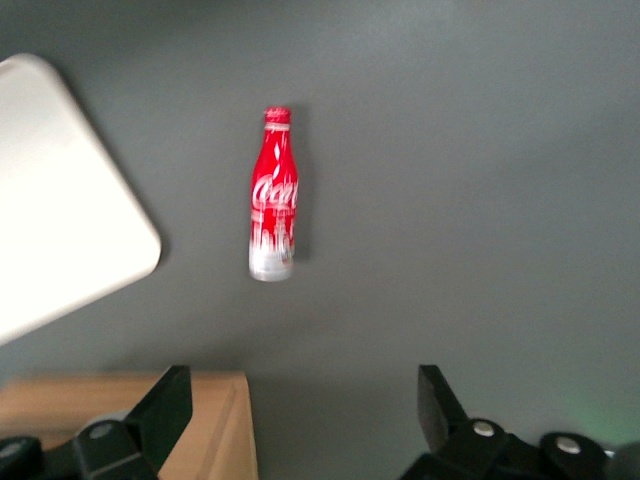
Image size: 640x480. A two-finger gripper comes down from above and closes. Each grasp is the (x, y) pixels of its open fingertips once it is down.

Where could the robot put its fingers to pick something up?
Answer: [[244, 192], [306, 197]]

